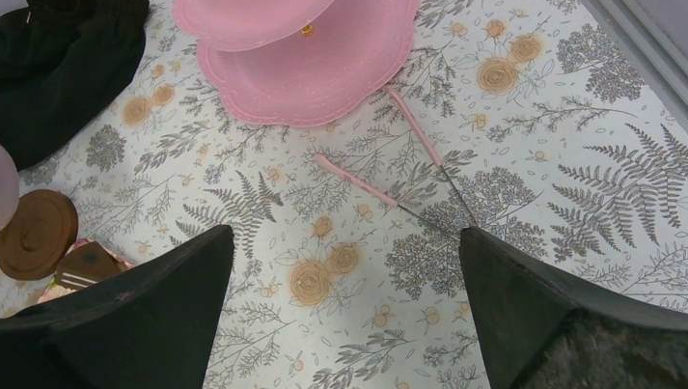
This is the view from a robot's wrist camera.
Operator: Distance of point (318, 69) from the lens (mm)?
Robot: 468 mm
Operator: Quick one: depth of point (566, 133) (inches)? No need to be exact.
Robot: 15 in
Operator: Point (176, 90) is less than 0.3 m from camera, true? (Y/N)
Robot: N
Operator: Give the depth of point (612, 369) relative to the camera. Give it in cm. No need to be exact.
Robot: 6 cm
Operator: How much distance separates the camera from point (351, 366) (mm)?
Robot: 386 mm
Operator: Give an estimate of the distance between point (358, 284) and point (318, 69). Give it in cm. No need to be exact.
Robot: 24 cm
